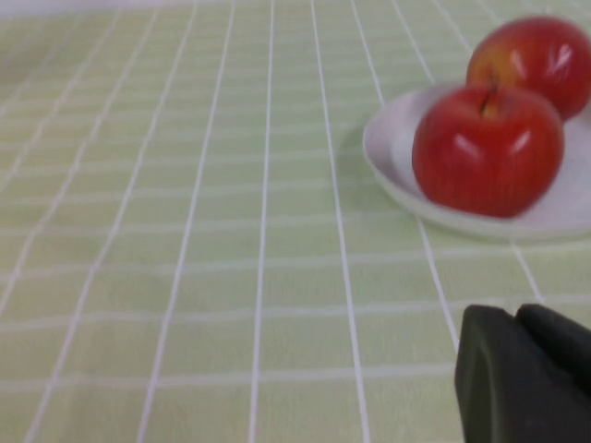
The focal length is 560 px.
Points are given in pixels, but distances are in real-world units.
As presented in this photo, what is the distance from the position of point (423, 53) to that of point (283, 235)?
29.6 centimetres

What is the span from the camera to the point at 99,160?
43.2 cm

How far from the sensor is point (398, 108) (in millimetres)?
423

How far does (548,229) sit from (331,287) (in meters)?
0.120

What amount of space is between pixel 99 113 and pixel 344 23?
290 mm

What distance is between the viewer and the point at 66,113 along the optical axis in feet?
1.645

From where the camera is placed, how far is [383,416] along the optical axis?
242mm

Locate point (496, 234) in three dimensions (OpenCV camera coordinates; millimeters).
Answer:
(114, 3, 312)

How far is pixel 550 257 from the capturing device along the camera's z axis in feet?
1.014

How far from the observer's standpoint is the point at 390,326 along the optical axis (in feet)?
0.919

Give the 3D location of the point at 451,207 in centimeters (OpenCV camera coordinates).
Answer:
(8.9, -1.2, 31.4)

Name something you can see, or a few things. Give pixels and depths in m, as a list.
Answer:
- white plate [388,157]: 0.395 m

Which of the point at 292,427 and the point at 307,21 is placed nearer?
the point at 292,427

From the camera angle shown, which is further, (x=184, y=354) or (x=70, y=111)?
(x=70, y=111)

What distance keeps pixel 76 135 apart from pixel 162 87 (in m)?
0.101

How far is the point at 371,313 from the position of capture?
288mm

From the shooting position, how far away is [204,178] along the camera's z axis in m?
0.400

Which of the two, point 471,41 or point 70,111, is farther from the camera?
point 471,41
